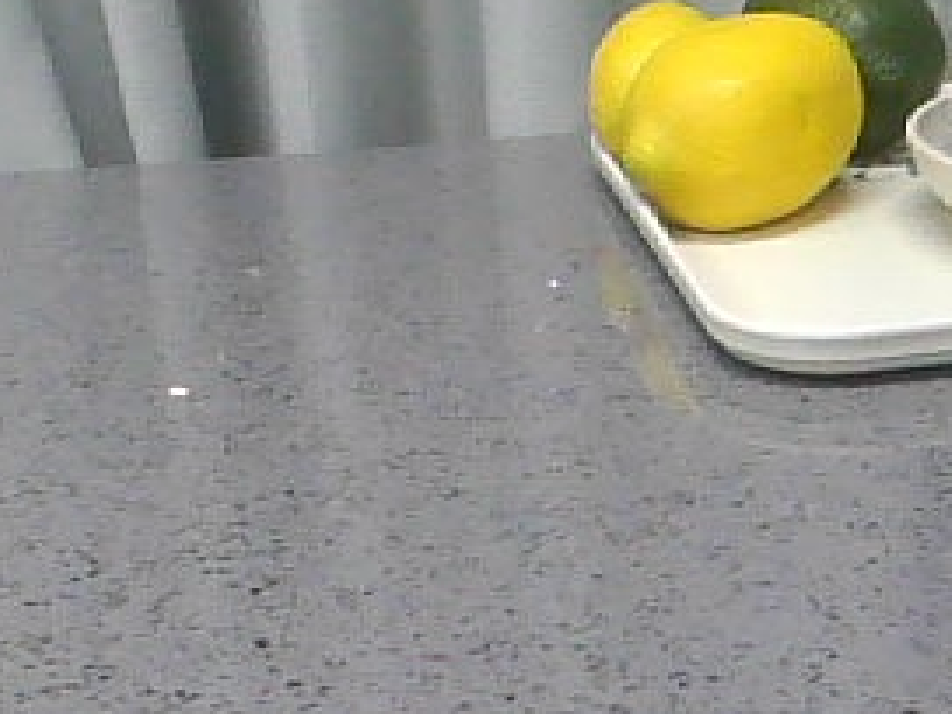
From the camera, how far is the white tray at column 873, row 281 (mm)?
Its depth is about 482 mm.
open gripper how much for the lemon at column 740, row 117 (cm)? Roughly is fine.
Just about 7 cm.
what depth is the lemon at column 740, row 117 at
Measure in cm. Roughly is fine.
That's 50 cm.
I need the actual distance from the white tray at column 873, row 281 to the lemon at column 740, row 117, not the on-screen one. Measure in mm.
Just about 66 mm.
